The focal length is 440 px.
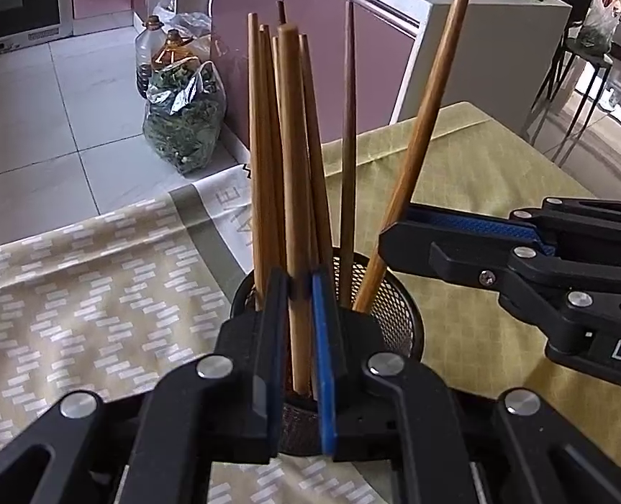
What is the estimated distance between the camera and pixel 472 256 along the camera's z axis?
0.443 feet

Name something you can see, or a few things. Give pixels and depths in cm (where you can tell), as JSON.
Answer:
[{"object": "black mesh utensil holder", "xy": [394, 313]}, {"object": "patterned tablecloth", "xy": [63, 321], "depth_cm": 27.2}]

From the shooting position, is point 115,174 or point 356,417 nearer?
point 356,417

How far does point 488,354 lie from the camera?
31.6 centimetres

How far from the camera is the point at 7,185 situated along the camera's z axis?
1.250 meters

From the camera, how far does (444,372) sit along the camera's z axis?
0.302m

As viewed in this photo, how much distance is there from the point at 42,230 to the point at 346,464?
1259 mm

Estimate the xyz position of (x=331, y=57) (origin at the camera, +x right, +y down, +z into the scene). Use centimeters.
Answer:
(4.6, -40.6, 86.9)

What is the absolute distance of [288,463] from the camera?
0.809 feet

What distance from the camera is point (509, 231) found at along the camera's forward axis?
0.472 ft

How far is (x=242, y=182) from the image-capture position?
1.236 ft

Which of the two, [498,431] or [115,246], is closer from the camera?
[498,431]

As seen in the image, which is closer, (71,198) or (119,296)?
(119,296)

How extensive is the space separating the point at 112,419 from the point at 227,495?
0.189m

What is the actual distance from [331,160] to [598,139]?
3.156 metres

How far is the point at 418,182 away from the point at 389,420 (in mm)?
379

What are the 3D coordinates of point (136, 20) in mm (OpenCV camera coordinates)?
(-963, -1233, 2045)

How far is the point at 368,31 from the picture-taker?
29.41 inches
